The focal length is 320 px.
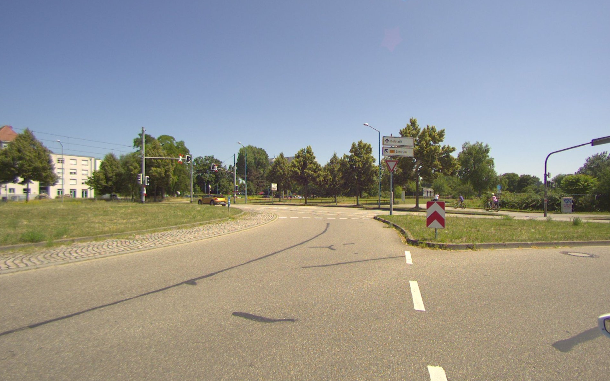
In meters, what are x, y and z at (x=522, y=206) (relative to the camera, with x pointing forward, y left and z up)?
(36.86, -25.56, -1.78)

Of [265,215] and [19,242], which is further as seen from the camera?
[265,215]

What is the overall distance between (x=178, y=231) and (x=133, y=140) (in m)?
64.9

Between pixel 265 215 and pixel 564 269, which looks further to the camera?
pixel 265 215

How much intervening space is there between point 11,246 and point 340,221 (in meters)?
12.1

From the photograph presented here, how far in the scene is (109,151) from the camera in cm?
6651

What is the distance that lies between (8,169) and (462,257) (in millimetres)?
67537

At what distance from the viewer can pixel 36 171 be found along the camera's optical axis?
172ft

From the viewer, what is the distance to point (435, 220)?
917cm

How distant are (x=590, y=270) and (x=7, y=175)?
69950 mm

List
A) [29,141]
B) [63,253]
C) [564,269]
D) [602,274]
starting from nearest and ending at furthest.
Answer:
[602,274] < [564,269] < [63,253] < [29,141]

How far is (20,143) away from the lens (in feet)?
171

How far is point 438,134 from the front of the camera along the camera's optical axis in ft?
117

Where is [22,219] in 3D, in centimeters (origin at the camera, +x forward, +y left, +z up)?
(1169, 1040, -104)

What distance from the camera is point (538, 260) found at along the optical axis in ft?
23.0

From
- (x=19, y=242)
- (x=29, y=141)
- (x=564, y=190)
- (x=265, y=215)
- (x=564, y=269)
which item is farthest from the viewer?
(x=29, y=141)

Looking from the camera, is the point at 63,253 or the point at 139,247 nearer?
the point at 63,253

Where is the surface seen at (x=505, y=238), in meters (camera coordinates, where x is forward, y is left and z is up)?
(9.44, -6.06, -1.38)

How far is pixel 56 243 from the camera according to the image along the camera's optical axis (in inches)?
307

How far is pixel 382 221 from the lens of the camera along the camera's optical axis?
16.4m

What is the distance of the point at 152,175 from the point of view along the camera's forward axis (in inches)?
2266

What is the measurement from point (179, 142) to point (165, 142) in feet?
13.7

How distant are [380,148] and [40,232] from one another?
16242 mm
